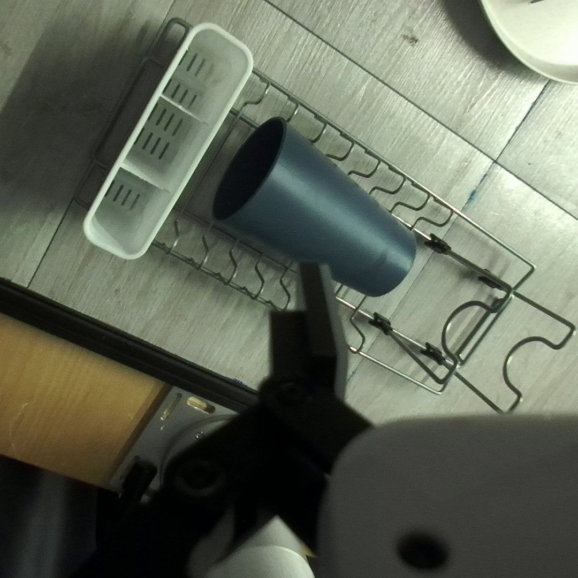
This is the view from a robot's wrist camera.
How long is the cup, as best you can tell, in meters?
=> 0.158
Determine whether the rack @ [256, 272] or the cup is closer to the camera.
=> cup
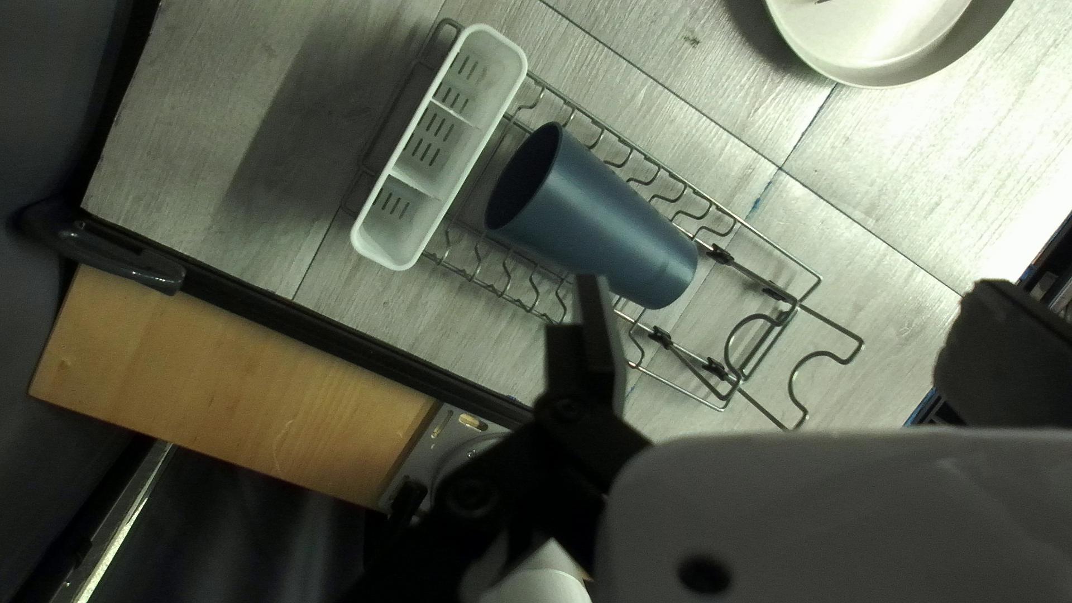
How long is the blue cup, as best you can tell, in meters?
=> 0.151
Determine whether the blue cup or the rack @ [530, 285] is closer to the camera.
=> blue cup
